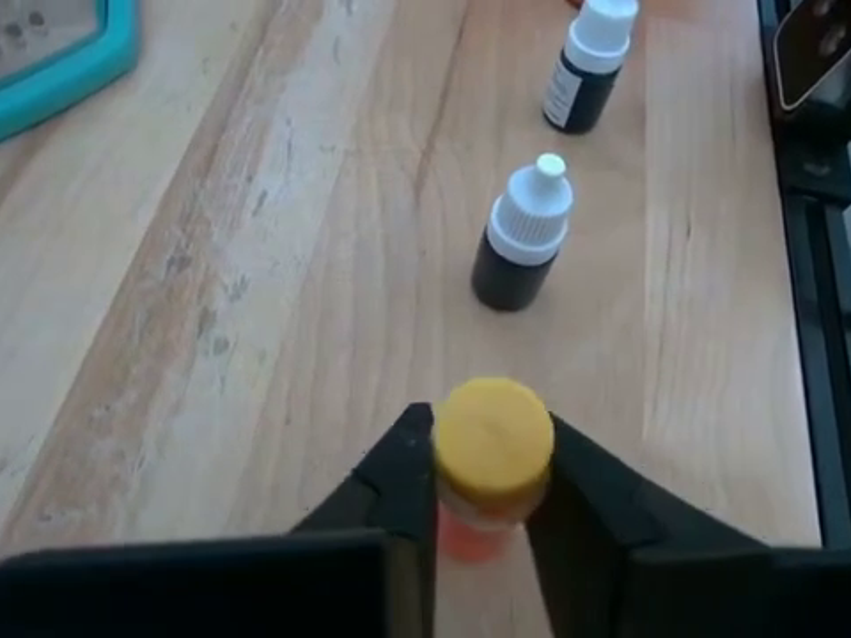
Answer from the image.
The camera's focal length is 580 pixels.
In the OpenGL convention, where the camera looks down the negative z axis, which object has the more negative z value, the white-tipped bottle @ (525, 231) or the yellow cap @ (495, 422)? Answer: The white-tipped bottle.
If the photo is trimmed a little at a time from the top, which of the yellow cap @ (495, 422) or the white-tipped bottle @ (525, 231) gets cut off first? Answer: The white-tipped bottle.
